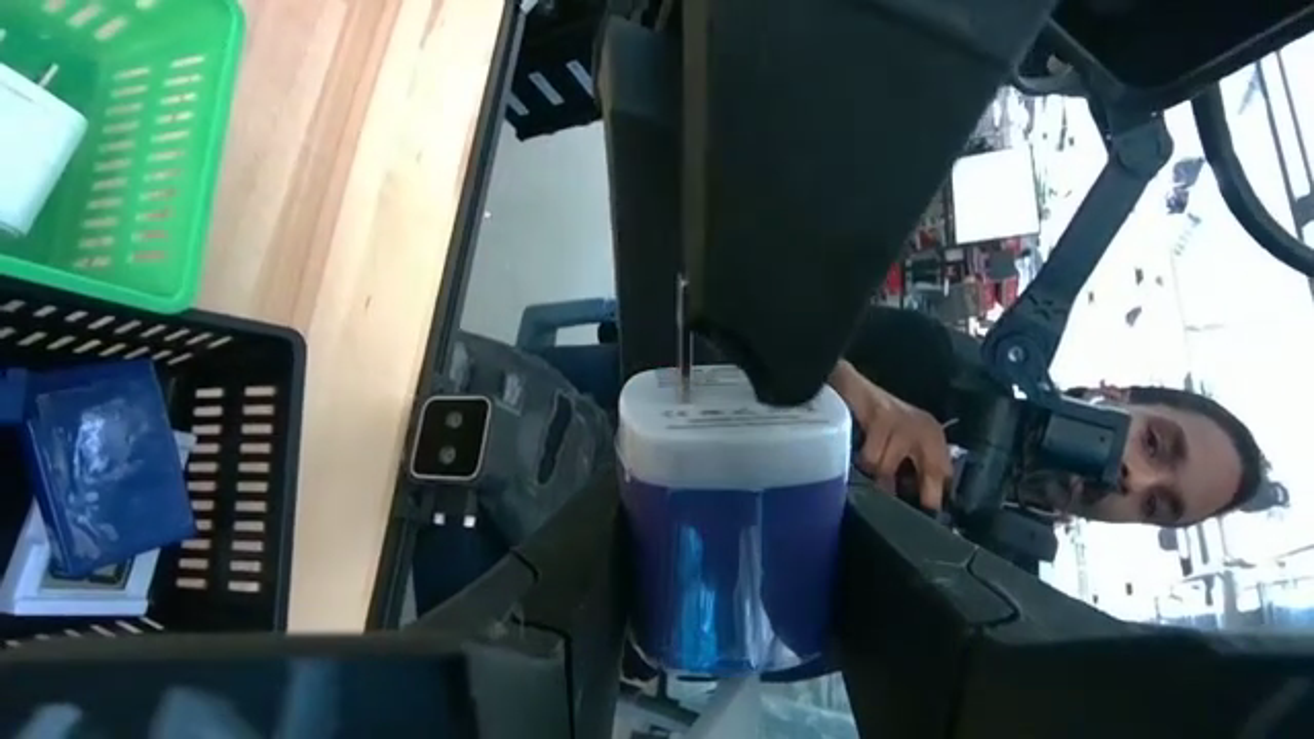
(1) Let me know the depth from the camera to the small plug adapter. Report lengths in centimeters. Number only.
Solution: 7.9
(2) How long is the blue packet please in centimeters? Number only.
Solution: 6.2
